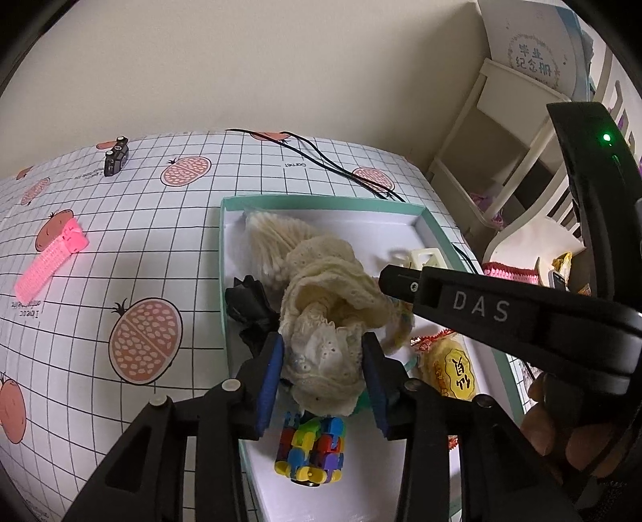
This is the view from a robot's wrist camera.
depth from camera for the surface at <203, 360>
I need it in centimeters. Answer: 15.2 cm.
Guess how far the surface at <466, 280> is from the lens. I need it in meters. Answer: 0.064 m.
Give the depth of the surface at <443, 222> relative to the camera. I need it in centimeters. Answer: 32.6 cm.
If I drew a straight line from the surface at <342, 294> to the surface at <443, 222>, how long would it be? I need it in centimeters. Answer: 27.3 cm.
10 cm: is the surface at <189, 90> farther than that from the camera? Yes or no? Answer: Yes.
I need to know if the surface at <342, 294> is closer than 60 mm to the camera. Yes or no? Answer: No.
